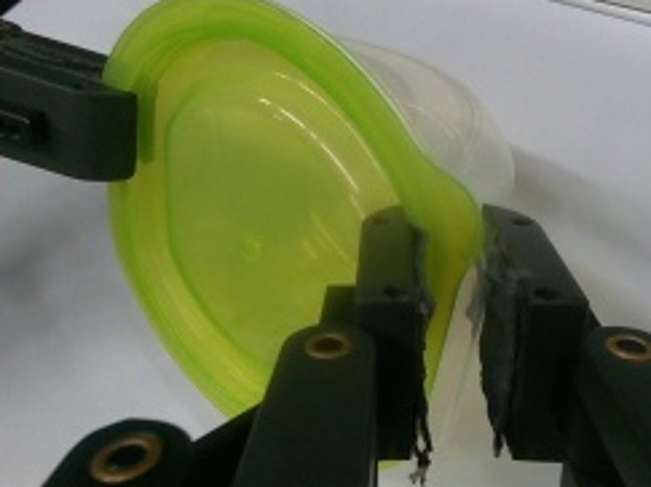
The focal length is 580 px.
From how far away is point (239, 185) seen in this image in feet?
0.469

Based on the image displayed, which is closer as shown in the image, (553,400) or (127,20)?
(553,400)

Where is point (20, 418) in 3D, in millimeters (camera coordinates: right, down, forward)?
(-110, 64, 225)

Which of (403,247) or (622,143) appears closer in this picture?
(403,247)

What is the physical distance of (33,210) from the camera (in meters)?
0.293

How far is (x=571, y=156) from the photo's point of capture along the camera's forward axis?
0.586ft

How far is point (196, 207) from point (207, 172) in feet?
0.033

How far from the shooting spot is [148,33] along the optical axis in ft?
0.455

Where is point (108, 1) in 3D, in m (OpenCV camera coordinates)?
(-0.137, -0.155, 0.382)

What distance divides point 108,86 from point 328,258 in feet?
0.201

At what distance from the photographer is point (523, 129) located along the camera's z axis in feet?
0.630

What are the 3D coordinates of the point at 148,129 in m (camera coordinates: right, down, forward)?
(-0.045, -0.029, 0.154)

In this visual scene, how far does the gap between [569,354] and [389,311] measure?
2.4cm

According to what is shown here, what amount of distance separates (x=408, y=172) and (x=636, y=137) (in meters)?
0.109

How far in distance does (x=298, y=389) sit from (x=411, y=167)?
0.052 metres

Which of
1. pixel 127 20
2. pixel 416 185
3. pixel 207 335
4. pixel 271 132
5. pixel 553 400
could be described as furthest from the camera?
pixel 127 20

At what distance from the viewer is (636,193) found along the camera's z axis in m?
0.163

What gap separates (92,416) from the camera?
0.211 metres

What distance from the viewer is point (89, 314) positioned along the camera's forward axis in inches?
9.38

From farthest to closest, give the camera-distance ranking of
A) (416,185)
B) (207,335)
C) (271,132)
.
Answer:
(207,335) → (271,132) → (416,185)

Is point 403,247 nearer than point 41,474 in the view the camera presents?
Yes

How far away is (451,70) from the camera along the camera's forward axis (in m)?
0.221
